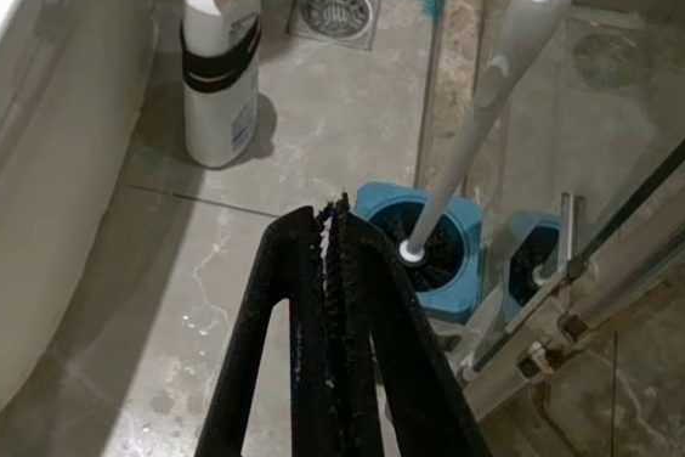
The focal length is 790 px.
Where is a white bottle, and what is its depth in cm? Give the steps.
Location: (221, 21)
Edge pixels: (182, 47), (256, 47)
Apparent size = 256 - 182 = 74 px
Physical size ≈ 6.4 cm
Depth = focal length · physical size / apparent size = 790 · 6.4 / 74 = 68.3 cm
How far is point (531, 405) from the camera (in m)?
0.707
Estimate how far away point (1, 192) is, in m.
0.561
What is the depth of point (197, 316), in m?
0.752
